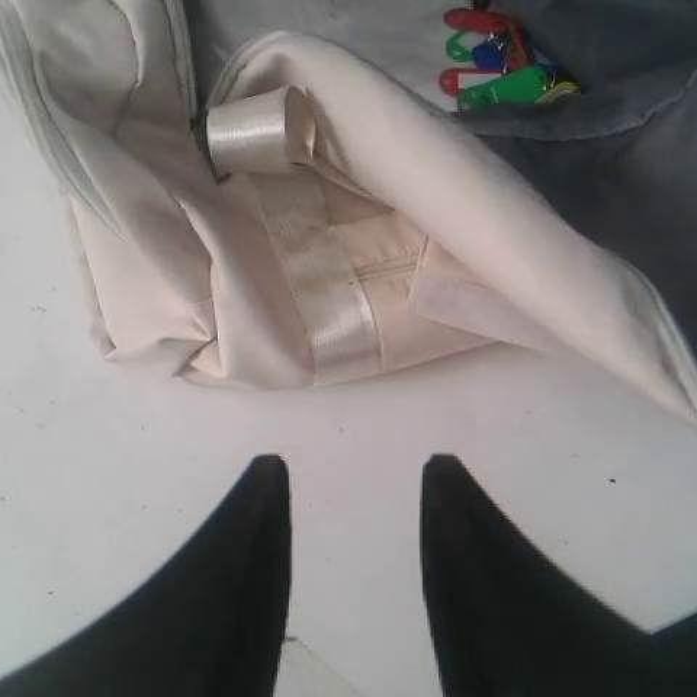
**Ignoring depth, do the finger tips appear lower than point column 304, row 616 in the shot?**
no

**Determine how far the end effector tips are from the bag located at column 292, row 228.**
around 28.0 cm

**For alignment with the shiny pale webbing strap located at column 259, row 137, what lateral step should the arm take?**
4.3 cm to the left

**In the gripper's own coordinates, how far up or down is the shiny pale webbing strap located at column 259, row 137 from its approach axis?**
3.3 cm up

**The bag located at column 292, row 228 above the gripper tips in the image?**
yes

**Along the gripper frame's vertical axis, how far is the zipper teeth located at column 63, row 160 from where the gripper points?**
2.5 cm up

